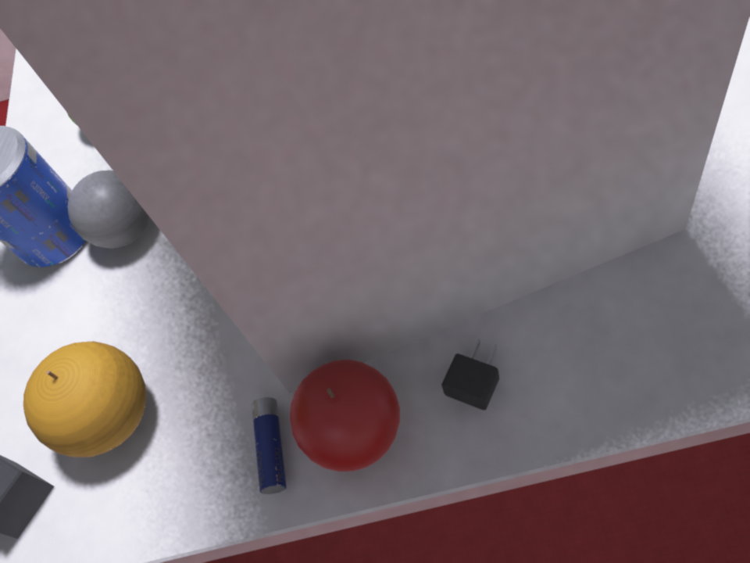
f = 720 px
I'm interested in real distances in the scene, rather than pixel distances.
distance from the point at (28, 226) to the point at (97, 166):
4.9 inches.
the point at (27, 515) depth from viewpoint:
20.4 inches.
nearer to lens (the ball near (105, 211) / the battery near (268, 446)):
The battery.
